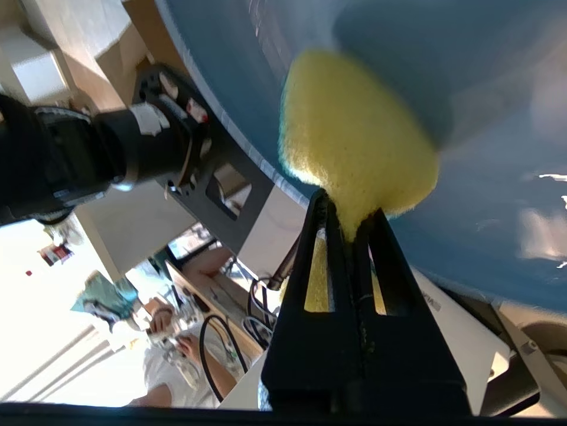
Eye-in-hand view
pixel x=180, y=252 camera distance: 77.4 in.
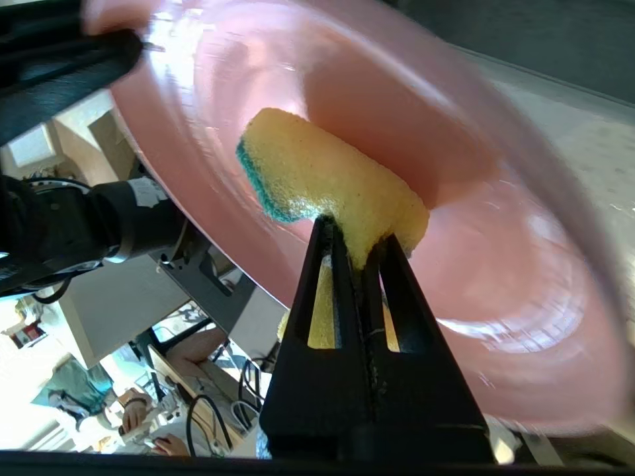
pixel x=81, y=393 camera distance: 130.3 in.
